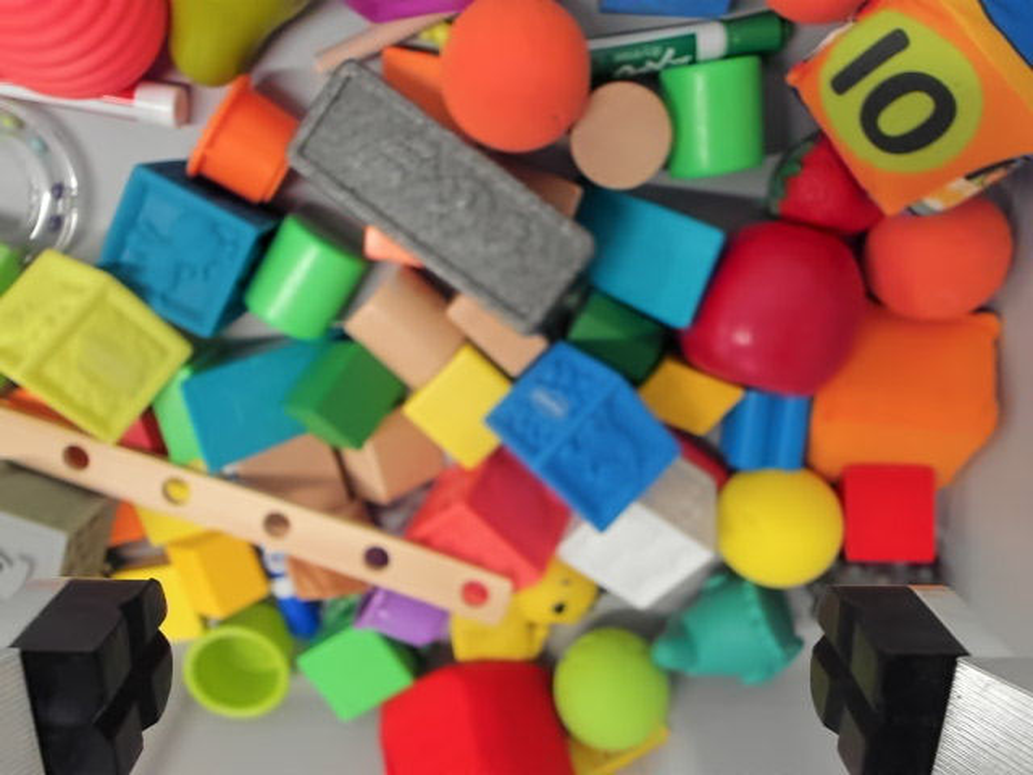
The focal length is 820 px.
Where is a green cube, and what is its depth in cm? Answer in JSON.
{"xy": [355, 666], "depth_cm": 44.6}
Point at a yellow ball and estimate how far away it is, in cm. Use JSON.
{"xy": [780, 527], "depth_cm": 39.9}
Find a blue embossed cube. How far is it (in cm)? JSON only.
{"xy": [583, 428], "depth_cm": 34.7}
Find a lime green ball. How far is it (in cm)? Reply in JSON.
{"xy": [610, 687], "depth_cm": 43.5}
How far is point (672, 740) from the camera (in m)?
0.47
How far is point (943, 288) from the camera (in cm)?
35.7
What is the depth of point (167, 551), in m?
0.47
